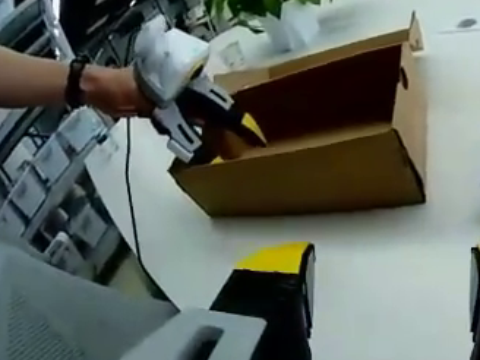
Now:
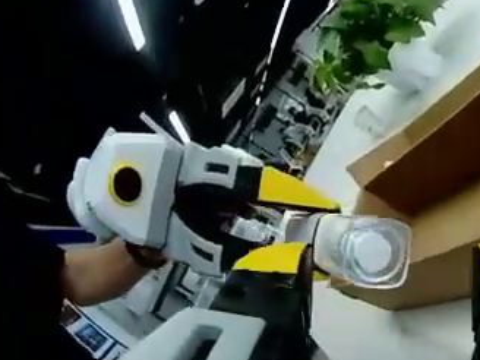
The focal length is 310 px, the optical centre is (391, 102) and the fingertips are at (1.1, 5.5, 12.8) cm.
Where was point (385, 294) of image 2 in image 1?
[209, 190]
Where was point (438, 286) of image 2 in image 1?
[259, 191]
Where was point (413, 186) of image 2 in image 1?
[260, 112]
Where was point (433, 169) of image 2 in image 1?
[282, 102]
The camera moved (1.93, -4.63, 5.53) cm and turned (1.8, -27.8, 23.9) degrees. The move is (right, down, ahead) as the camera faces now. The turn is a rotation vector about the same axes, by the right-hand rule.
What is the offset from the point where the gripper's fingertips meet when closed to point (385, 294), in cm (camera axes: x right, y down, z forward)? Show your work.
In image 1: (209, 190)
Lens distortion: too large to triangulate
Depth by eye ~ 27.7 cm
Right of the camera ~ -0.7 cm
Down from the camera ~ 20.0 cm
Offset = (right, down, depth) - fingertips = (-0.7, 20.0, 27.7) - (1.1, 5.5, 12.8) = (-1.8, 14.5, 14.9) cm
Would the fingertips close on that exact spot? no
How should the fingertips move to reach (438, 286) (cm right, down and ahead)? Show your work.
In image 1: (259, 191)
Lens distortion: too large to triangulate
Depth by eye ~ 23.3 cm
Right of the camera ~ 4.0 cm
Down from the camera ~ 15.9 cm
Offset = (right, down, depth) - fingertips = (4.0, 15.9, 23.3) - (1.1, 5.5, 12.8) = (2.9, 10.4, 10.5) cm
Would the fingertips close on that exact spot? no
